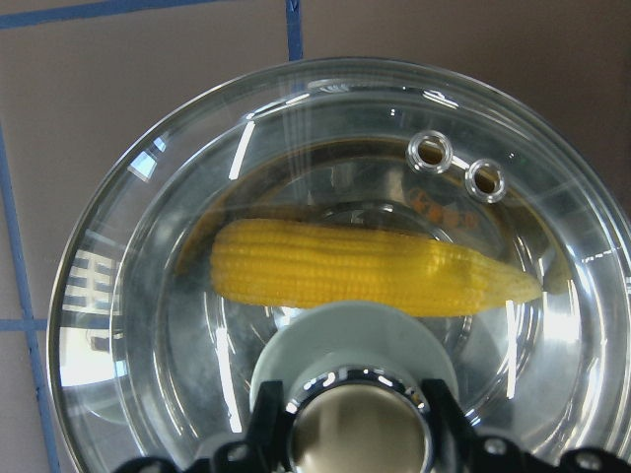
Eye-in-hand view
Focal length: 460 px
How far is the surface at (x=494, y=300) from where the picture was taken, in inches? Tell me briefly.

In this image, the depth of the surface at (x=494, y=300) is roughly 9.4 inches.

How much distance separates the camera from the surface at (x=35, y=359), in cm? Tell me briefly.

The depth of the surface at (x=35, y=359) is 38.6 centimetres.

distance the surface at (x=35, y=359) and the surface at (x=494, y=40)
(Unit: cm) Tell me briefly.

Measured point to point, the surface at (x=35, y=359) and the surface at (x=494, y=40) are 43.6 centimetres apart.

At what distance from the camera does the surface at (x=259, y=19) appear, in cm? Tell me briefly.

The distance from the camera to the surface at (x=259, y=19) is 31.6 centimetres.

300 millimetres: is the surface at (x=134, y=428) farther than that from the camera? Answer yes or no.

no

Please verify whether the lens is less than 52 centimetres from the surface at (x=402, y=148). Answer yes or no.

yes

